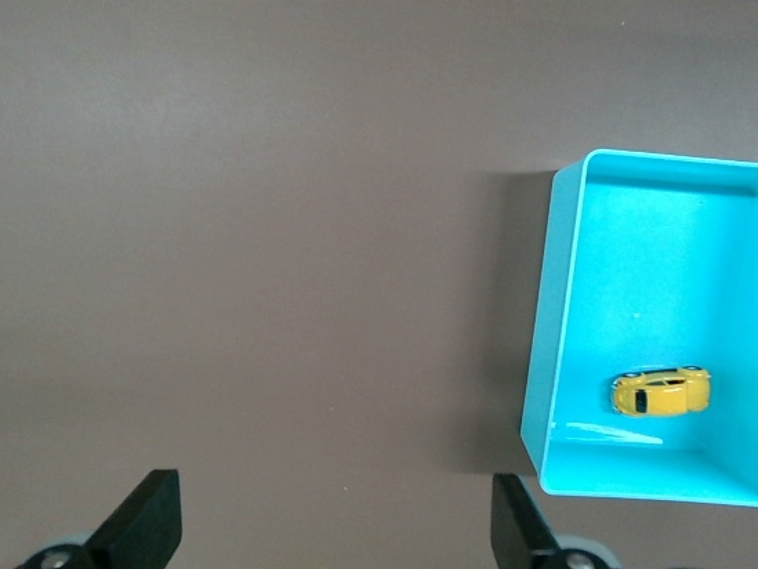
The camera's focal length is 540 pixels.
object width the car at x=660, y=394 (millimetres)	48
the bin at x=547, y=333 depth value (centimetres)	53.2
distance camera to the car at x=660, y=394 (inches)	22.2
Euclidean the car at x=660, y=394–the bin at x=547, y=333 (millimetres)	152
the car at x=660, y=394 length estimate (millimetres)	104
